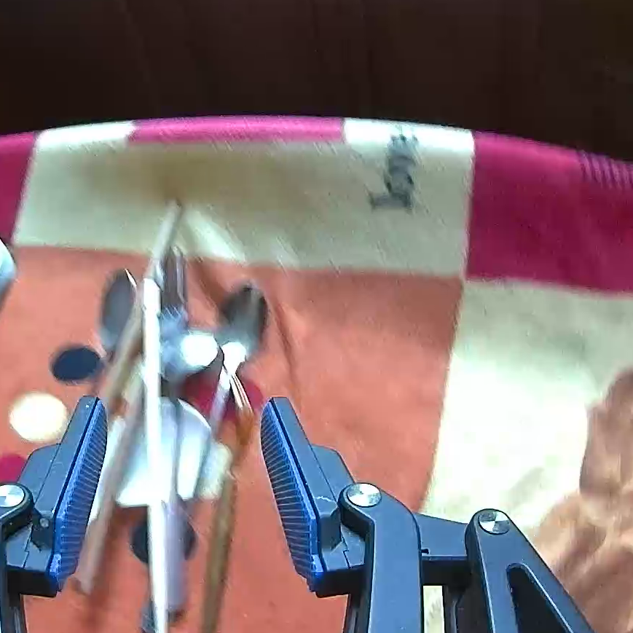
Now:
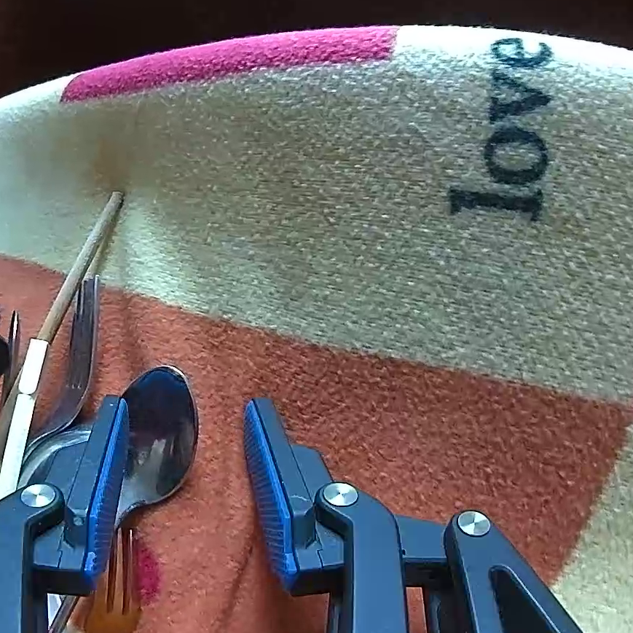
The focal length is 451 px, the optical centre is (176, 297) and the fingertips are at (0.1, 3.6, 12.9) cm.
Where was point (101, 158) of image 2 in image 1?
[163, 181]
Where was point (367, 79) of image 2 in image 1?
[330, 147]
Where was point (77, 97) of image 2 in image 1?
[144, 141]
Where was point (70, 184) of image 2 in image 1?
[138, 197]
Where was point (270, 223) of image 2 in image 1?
[285, 216]
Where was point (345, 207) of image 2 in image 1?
[324, 207]
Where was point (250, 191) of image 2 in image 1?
[270, 201]
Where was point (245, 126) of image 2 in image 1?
[265, 167]
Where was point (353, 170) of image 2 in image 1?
[325, 190]
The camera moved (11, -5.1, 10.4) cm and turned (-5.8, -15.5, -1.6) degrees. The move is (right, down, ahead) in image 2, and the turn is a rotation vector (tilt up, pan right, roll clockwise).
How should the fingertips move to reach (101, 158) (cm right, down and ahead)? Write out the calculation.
Match in image 1: (163, 181)
Lens distortion: small
Corrected for the turn = (163, 181) rotated by (5.8, 15.5, 1.6) degrees = (293, 128)
Shift in x = 293 - 101 = 192 px
Pixels from centre = 293 - 176 = 117 px
Depth = (focal length * move right - pixels from centre * move ahead) / shift = (451 * 11 - 117 * 10.4) / 192 = (4961 - 1216.8) / 192 = 3744.2 / 192 = 19.5 cm
Right of the camera ≈ -3.4 cm
Down from the camera ≈ -6.3 cm
From the fingertips = (right, down, depth) - fingertips = (-3.4, -6.3, 19.5) - (0.1, 3.6, 12.9) = (-3.5, -9.9, 6.6) cm
Between the fingers? no
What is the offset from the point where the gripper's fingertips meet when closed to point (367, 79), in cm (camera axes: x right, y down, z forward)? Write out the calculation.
Match in image 1: (330, 147)
Lens distortion: large, but it has little effect on this depth
Corrected for the turn = (330, 147) rotated by (5.8, 15.5, 1.6) degrees = (502, 74)
Shift in x = 502 - 367 = 135 px
Pixels from centre = 502 - 176 = 326 px
Depth = (focal length * move right - pixels from centre * move ahead) / shift = (451 * 11 - 326 * 10.4) / 135 = (4961 - 3390.4) / 135 = 1570.6 / 135 = 11.6 cm
Right of the camera ≈ 5.8 cm
Down from the camera ≈ -6.6 cm
From the fingertips = (right, down, depth) - fingertips = (5.8, -6.6, 11.6) - (0.1, 3.6, 12.9) = (5.7, -10.2, -1.3) cm
Between the fingers? no
